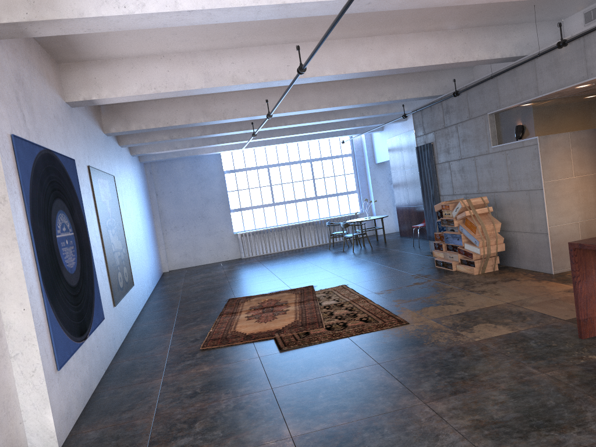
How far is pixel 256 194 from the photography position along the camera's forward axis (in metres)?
17.7

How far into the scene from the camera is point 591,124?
8.28 meters

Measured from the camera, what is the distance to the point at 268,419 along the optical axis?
429 centimetres

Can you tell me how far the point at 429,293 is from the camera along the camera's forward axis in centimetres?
799

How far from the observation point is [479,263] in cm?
885

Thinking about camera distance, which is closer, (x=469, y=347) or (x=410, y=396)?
(x=410, y=396)

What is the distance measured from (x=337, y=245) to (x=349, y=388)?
1229cm

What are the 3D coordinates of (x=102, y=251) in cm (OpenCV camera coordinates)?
(-318, 24, 754)

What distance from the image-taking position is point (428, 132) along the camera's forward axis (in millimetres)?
11389

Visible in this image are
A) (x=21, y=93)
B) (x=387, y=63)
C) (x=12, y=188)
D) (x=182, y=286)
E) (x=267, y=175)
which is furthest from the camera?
(x=267, y=175)

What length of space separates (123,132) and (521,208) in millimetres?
7282

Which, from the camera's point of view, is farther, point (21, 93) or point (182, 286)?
point (182, 286)

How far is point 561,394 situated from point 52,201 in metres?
5.06

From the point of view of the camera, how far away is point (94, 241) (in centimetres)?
710

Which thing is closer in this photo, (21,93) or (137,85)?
(21,93)

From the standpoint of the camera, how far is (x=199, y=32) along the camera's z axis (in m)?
6.37

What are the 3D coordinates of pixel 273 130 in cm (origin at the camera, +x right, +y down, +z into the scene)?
(-127, -285, 1402)

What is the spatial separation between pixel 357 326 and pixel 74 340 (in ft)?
10.9

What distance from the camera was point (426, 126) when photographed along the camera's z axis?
11.4 metres

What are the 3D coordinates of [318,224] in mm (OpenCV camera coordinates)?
(-65, -360, 17840)

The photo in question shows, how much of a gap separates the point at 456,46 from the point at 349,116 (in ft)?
15.4

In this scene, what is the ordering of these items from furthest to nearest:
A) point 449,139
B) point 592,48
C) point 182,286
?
point 182,286
point 449,139
point 592,48

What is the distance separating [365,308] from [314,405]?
327 cm
